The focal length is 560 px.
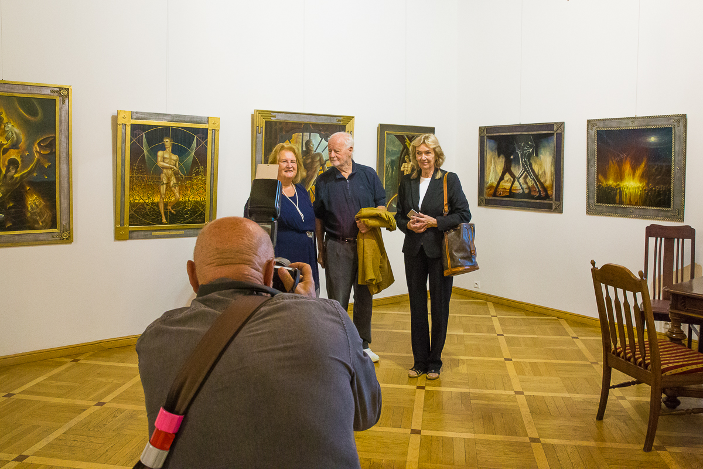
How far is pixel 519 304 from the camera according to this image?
24.0 feet

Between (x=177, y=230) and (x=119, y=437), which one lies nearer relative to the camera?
(x=119, y=437)

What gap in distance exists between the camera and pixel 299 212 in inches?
183

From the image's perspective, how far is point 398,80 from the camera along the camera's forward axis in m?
7.40

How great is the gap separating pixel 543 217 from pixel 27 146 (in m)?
5.64

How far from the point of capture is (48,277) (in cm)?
525

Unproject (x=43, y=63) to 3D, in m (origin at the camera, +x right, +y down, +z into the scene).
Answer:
(-2.75, -1.53, 5.01)

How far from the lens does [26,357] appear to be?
5.19m

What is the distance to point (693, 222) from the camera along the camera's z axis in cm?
561

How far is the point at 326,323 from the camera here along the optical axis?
5.32 feet

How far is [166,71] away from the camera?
5.63m

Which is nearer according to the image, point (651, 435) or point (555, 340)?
point (651, 435)

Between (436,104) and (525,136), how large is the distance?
1.38 m

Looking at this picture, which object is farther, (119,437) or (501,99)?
(501,99)

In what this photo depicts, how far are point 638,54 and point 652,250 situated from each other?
81.2 inches

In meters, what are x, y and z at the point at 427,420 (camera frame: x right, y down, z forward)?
(0.55, 1.34, 4.06)

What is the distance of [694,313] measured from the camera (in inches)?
136

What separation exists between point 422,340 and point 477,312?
2.55m

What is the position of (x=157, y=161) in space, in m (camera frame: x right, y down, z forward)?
(-1.91, -0.72, 5.53)

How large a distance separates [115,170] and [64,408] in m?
2.28

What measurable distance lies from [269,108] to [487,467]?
14.5 ft

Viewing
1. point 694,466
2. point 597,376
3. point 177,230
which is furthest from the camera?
point 177,230

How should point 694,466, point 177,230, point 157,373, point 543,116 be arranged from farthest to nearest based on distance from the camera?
point 543,116 > point 177,230 > point 694,466 > point 157,373
